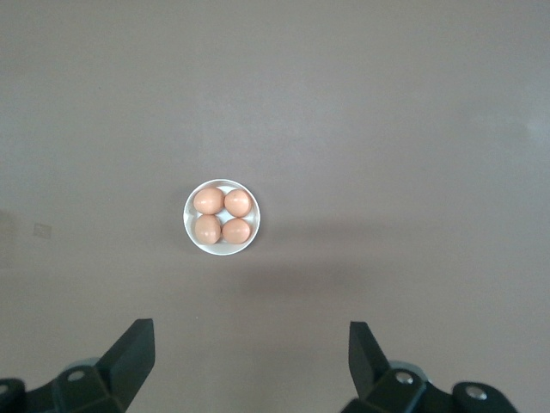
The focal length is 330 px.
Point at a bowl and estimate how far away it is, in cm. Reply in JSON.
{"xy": [222, 247], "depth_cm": 53.4}
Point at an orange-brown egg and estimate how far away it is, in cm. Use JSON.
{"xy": [207, 224], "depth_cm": 51.9}
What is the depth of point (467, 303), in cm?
57.5
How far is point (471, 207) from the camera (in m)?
0.56
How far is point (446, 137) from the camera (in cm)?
54.5
